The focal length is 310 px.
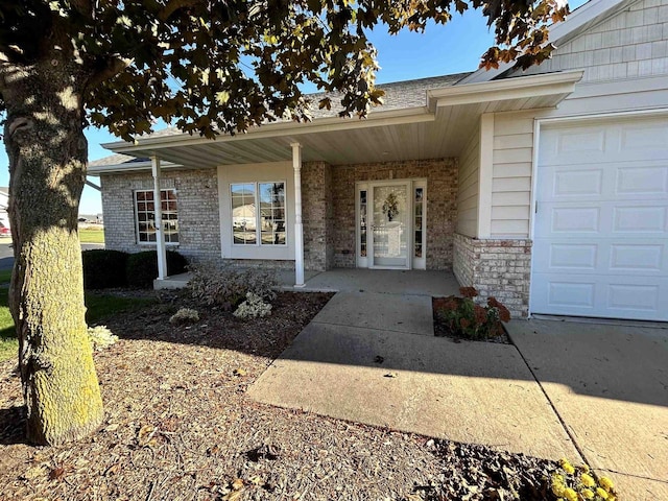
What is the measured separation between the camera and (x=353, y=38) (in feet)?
8.18

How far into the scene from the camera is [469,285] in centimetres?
470

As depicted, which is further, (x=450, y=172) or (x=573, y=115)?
(x=450, y=172)

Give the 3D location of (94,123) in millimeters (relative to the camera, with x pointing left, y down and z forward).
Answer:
(2853, -1511, 3676)

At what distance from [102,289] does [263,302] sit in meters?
5.02

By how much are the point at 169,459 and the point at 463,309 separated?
10.5 feet

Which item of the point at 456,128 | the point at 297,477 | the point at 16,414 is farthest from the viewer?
the point at 456,128

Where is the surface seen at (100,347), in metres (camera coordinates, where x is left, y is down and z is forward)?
(2.58, 1.07, 3.41)

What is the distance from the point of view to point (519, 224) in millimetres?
4121

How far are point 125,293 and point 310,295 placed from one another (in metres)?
4.29

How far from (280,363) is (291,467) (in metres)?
1.32

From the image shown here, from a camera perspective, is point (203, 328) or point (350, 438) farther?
point (203, 328)

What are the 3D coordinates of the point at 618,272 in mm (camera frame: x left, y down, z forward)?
(-3697, 292, 4012)

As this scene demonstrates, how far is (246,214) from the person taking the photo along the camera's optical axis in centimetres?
771

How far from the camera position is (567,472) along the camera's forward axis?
1.64 metres

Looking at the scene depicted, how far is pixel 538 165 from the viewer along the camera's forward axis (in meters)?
4.11

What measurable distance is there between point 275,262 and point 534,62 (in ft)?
20.2

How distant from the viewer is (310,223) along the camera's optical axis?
7.20 m

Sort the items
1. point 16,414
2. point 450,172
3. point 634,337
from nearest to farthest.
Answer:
1. point 16,414
2. point 634,337
3. point 450,172

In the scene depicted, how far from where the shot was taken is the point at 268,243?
7.61 metres

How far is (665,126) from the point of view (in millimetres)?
3764

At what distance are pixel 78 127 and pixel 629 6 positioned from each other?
5.94 m
